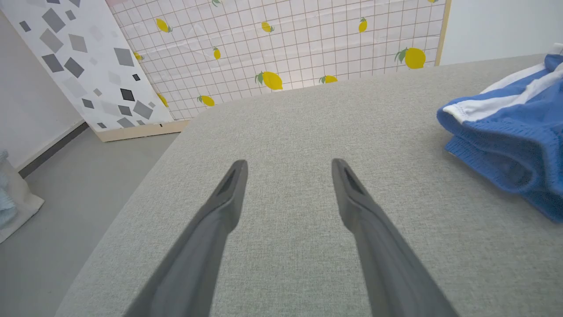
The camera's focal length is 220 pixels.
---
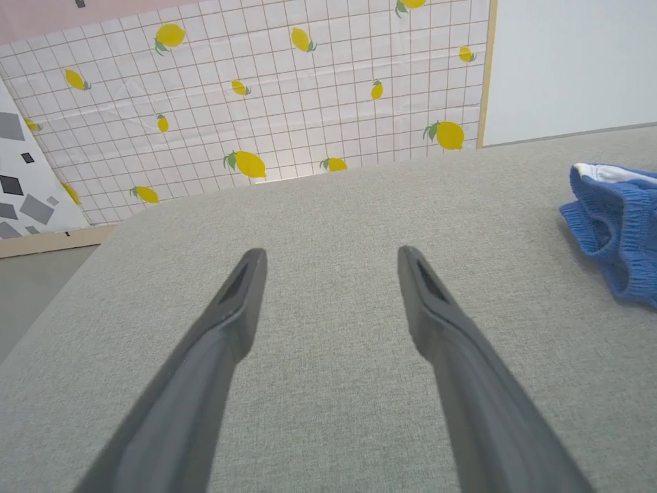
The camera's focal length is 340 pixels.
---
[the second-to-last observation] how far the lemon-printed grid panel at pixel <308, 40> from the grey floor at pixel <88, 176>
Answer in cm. 125.6
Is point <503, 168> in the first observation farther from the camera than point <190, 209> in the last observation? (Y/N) N.
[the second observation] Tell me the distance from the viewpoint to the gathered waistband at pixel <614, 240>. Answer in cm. 23.2
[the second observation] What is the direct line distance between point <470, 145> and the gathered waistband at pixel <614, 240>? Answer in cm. 82.1
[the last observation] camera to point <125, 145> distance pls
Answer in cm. 90.8
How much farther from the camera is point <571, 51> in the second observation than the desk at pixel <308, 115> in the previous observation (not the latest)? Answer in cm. 66.8
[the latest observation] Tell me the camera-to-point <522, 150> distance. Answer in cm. 45.6
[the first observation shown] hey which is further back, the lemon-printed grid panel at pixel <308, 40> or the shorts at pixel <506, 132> lemon-printed grid panel
